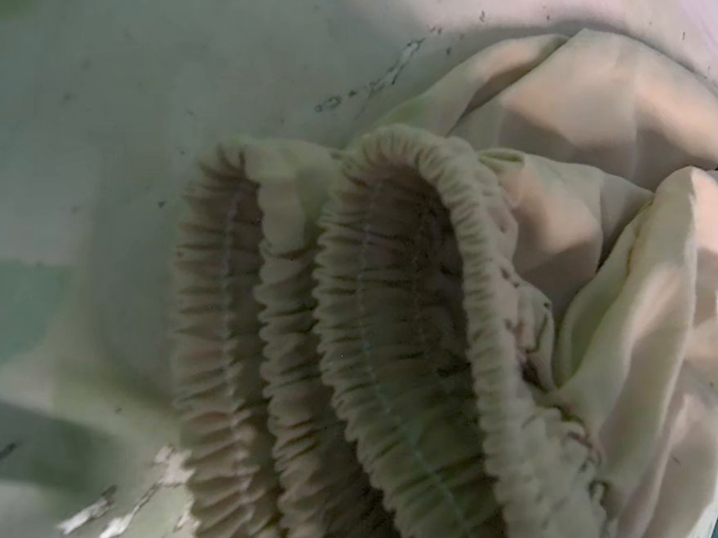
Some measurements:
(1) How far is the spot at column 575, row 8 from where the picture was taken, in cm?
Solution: 17.9
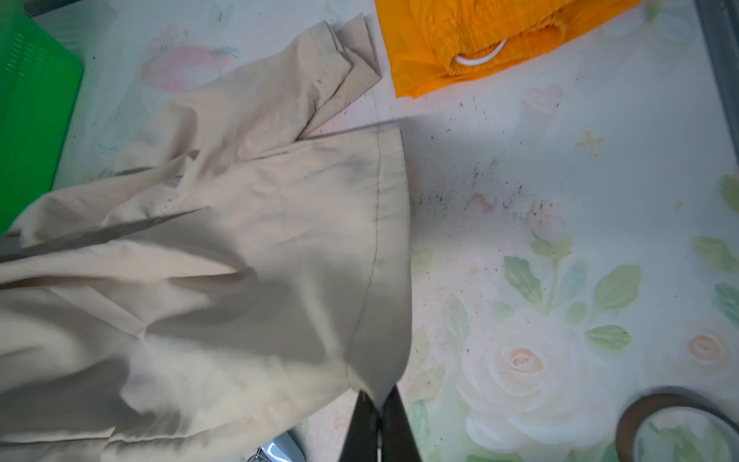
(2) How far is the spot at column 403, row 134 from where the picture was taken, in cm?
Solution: 31.1
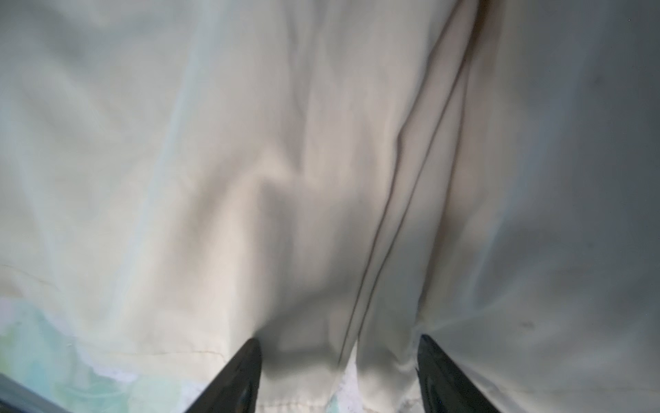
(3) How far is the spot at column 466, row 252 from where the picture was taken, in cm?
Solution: 8.9
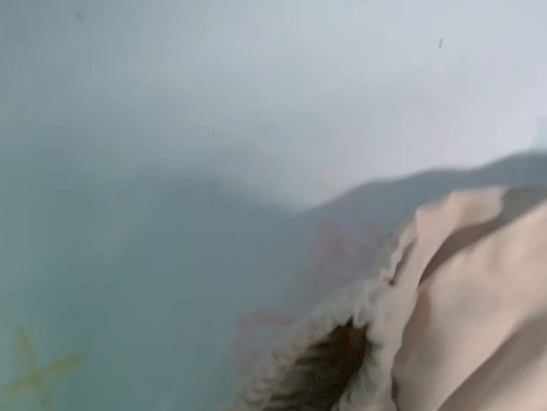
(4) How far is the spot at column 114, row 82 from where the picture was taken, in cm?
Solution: 17.4
